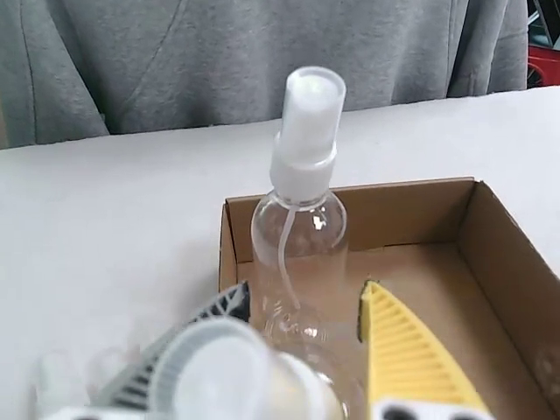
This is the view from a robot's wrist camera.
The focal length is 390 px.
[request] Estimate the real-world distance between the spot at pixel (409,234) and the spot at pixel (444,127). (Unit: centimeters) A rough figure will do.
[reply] 18
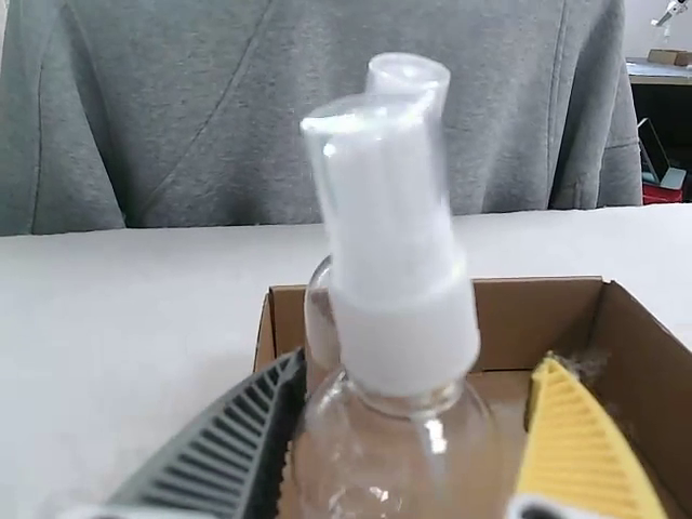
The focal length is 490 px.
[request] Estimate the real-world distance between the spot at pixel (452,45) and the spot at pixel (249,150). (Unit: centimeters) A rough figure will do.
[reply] 18
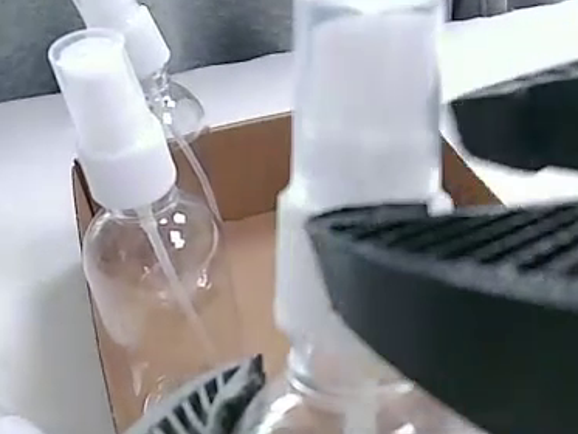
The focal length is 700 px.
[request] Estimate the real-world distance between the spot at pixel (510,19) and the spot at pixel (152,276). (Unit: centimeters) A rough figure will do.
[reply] 42
